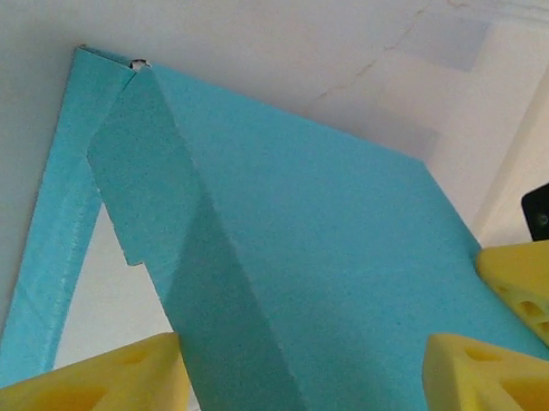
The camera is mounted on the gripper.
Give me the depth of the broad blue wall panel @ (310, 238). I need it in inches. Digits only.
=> 4.7
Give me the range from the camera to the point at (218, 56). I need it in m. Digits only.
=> 0.164
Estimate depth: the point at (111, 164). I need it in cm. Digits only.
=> 11.4
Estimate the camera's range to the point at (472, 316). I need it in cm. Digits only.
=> 16.4
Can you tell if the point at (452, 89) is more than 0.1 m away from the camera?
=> yep
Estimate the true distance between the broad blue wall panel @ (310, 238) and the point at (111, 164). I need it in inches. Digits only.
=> 2.2
